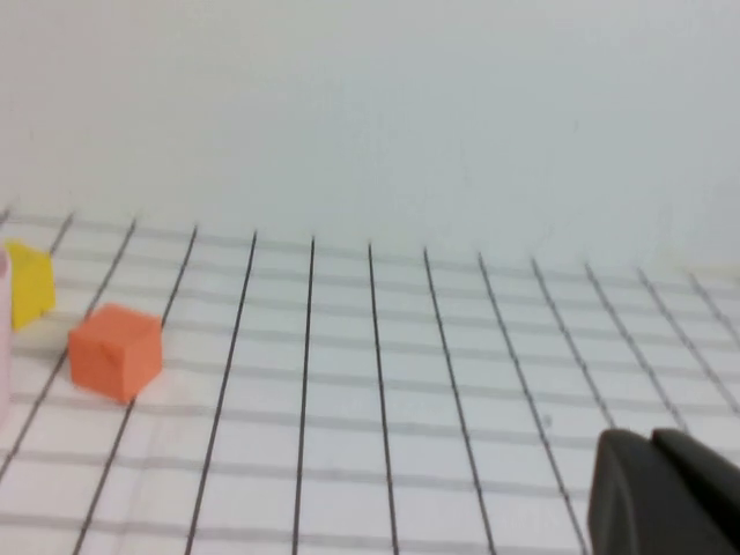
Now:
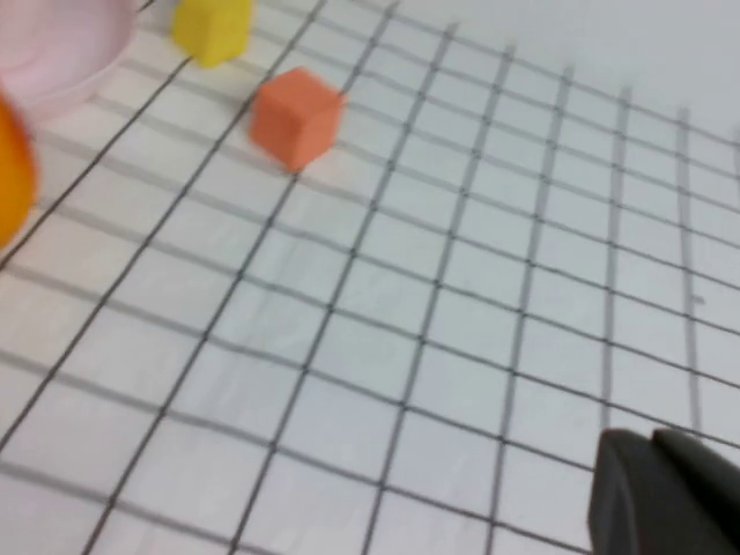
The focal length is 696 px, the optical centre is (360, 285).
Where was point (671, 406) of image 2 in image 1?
[555, 526]
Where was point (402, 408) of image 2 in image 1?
out of view
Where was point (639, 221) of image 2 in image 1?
[472, 361]
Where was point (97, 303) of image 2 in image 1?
out of view
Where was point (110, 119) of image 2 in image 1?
out of view
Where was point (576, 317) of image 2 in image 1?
[442, 465]
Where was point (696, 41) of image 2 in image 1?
[468, 200]
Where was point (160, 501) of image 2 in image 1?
out of view
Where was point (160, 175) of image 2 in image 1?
out of view
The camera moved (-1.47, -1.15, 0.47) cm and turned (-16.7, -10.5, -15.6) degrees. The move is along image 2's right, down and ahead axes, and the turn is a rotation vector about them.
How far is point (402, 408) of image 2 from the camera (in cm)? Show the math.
Match in image 1: out of view, so can't triangulate
Depth ≈ 30.5 cm
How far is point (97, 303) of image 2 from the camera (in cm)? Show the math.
Match in image 1: out of view, so can't triangulate
Depth ≈ 29.8 cm
